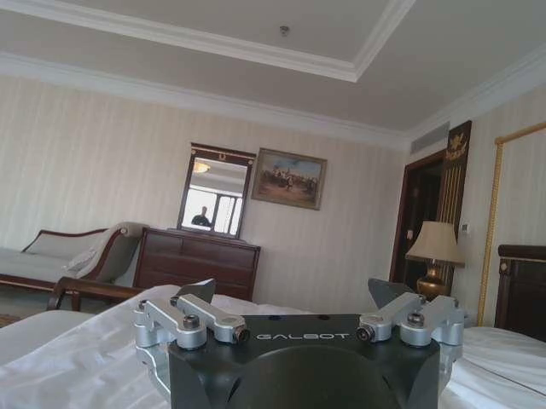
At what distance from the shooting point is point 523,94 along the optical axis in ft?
7.514

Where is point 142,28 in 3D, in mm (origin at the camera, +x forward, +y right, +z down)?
(2790, -1097, -1510)

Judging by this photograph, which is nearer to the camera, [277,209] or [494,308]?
[494,308]

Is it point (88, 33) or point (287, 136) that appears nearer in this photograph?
point (88, 33)

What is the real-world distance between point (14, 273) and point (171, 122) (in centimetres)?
205.1

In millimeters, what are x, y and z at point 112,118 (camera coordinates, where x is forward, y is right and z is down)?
(3674, -1777, -1000)

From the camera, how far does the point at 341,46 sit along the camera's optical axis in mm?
2685

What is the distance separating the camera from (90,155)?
361.8 cm

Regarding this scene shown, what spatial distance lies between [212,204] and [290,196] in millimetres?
871

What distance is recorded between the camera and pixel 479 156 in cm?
262.8

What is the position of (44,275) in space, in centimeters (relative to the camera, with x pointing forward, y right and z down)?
(283.8, -194.9, 56.7)

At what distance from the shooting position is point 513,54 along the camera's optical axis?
7.432ft

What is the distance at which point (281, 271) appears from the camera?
146.05 inches

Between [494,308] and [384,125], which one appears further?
[384,125]

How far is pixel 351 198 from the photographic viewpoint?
12.656 feet

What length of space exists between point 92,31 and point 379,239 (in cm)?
346.5

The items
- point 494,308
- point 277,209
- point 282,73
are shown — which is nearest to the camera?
point 494,308

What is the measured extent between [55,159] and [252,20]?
256.7 cm

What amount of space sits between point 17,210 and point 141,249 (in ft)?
4.974

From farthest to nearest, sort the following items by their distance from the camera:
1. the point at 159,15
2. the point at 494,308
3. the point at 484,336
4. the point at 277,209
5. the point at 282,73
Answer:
1. the point at 277,209
2. the point at 282,73
3. the point at 159,15
4. the point at 494,308
5. the point at 484,336

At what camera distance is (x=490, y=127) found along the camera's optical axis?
2.567 m

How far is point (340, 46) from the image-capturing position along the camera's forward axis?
105.79 inches

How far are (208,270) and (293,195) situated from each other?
1.267 meters
